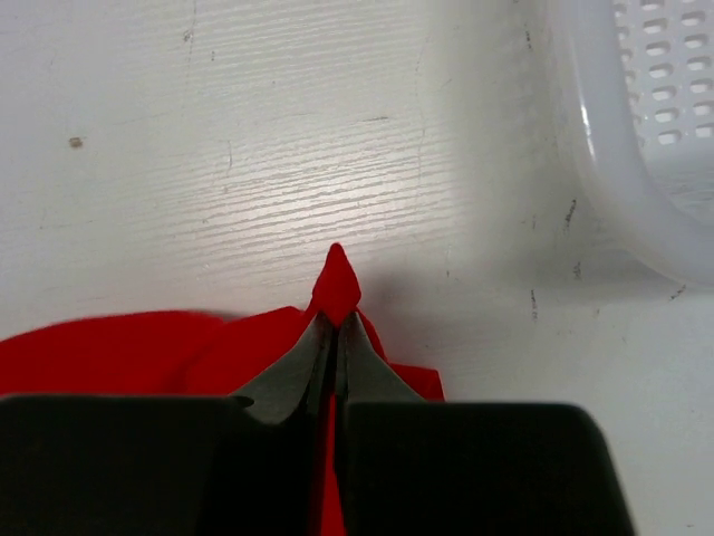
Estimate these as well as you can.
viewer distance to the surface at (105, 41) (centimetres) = 20
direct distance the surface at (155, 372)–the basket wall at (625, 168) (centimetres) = 23
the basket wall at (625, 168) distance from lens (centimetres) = 19
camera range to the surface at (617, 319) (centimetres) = 20
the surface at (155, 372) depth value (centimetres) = 20
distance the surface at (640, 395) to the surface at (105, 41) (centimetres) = 30
